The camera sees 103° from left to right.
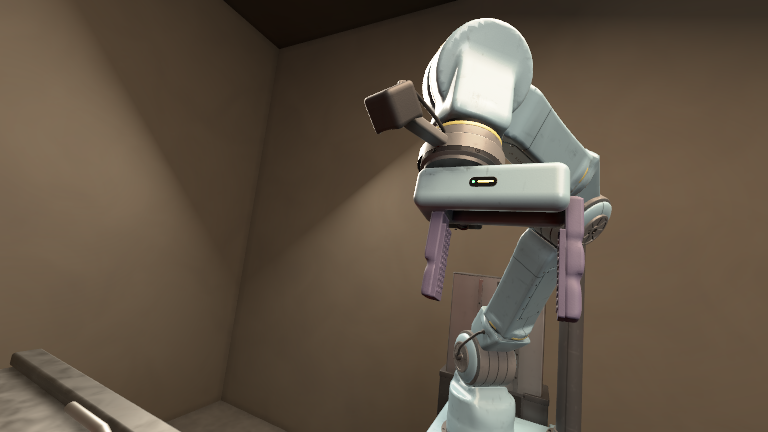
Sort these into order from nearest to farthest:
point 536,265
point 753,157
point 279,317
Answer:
point 536,265 < point 753,157 < point 279,317

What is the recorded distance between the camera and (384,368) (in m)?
1.870

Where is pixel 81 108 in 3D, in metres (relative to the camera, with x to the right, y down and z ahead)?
(-1.587, -0.564, 1.612)

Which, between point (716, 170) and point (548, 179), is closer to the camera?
point (548, 179)

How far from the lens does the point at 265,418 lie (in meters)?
2.193

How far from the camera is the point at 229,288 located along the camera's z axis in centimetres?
243.6

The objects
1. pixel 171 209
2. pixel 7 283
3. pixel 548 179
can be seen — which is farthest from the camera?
pixel 171 209

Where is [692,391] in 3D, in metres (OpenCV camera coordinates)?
(1.280, 0.728, 1.276)

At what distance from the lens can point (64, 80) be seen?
5.088 feet

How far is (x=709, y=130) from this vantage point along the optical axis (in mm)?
1388

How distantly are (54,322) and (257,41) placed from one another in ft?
7.640

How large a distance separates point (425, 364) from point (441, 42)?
204.8 cm

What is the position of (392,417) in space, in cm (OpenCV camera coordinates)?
(5.0, 118.0, 180.0)

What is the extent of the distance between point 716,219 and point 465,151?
176.8 centimetres

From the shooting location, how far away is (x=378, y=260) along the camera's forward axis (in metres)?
2.006

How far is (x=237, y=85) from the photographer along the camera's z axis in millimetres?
2427

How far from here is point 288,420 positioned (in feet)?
6.912

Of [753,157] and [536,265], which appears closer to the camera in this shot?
[536,265]

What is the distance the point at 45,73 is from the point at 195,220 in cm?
104.1

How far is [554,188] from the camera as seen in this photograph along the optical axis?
19.3 centimetres

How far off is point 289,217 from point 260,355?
1.057m

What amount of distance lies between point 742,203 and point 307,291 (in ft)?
7.674
